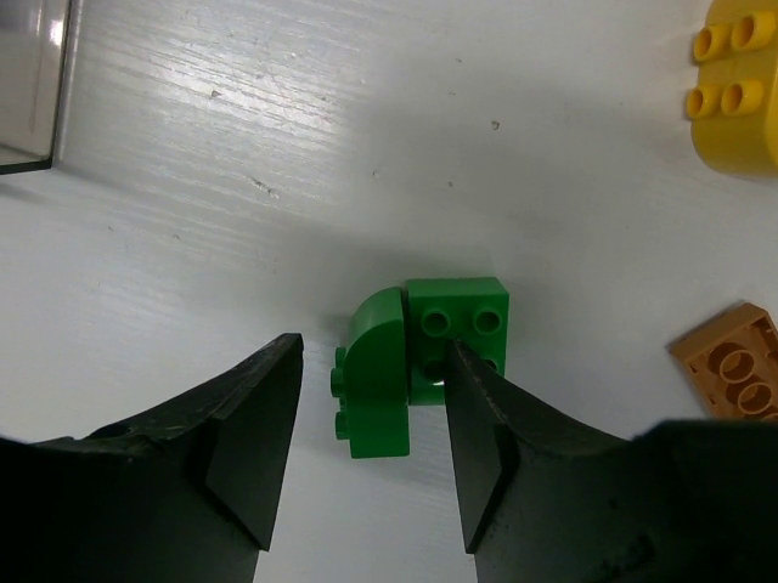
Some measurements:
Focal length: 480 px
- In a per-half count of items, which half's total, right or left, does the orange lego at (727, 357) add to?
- Right
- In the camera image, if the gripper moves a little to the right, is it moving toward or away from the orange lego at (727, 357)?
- Toward
